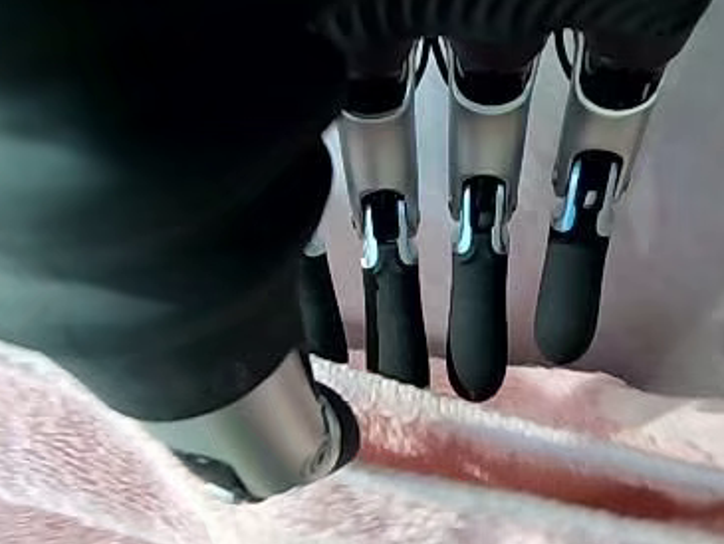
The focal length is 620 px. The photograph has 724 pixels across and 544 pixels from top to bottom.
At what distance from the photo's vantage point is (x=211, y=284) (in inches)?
2.57

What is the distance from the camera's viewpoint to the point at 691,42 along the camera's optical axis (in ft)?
0.559

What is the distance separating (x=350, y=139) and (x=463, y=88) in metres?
0.026

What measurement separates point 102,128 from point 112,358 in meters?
0.026

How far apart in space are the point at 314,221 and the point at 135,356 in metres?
0.024

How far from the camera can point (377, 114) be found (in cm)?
13.5

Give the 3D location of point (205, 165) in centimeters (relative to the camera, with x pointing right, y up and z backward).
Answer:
(-1.4, 0.9, -5.8)

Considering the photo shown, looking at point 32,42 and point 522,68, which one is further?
point 522,68

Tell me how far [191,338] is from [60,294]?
1.3cm

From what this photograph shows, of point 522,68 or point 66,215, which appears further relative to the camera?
point 522,68

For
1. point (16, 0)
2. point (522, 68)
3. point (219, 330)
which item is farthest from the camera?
point (522, 68)

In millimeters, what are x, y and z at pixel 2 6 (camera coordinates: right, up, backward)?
(-24, 18, -48)

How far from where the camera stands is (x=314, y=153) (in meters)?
0.069

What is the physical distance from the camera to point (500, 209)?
0.479 ft

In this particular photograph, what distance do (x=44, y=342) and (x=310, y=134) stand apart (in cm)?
3.5

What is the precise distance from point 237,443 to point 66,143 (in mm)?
48

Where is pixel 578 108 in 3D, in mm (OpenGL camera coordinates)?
(43, 32, -124)

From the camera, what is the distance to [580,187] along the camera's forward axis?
133 millimetres

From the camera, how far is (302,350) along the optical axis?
0.085 metres

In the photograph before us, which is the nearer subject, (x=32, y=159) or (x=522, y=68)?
(x=32, y=159)

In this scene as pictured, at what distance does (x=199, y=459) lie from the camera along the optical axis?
0.088 m

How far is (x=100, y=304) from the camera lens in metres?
0.064

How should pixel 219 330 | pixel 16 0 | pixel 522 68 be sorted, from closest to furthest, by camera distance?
1. pixel 16 0
2. pixel 219 330
3. pixel 522 68
